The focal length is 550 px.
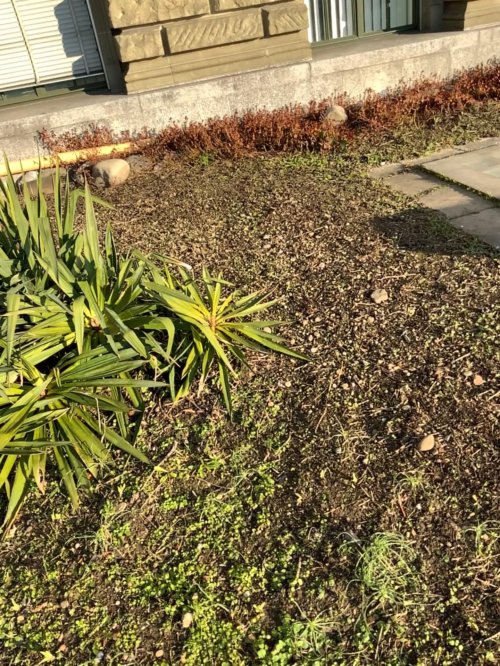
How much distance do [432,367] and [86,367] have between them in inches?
50.8

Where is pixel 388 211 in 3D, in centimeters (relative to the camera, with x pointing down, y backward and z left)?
(-73, -347, -88)

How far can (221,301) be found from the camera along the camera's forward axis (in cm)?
237

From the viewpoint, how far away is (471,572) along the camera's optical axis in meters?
1.40

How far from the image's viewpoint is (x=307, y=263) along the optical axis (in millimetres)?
2977

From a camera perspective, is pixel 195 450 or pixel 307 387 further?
pixel 307 387

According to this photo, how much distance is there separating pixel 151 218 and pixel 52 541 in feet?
8.48

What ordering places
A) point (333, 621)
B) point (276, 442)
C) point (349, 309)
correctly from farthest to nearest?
1. point (349, 309)
2. point (276, 442)
3. point (333, 621)

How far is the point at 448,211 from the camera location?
133 inches

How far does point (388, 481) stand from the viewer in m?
1.65

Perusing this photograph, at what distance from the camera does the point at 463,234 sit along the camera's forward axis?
3.04 m

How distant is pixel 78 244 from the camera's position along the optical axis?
2279 mm

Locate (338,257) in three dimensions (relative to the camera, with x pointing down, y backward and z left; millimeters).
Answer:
(-370, -2980, -486)

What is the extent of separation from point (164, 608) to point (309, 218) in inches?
102

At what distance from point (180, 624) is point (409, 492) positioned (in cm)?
73

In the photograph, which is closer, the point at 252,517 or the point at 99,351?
the point at 252,517

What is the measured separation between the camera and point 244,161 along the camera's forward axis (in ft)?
15.8

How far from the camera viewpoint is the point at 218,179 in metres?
4.45

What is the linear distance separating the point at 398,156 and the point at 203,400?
10.8ft

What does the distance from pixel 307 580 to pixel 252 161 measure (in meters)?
3.96

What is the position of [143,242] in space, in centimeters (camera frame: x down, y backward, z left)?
(-53, -350, 67)

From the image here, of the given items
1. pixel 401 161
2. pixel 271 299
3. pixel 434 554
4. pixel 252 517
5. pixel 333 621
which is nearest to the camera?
pixel 333 621

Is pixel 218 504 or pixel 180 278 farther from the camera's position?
pixel 180 278
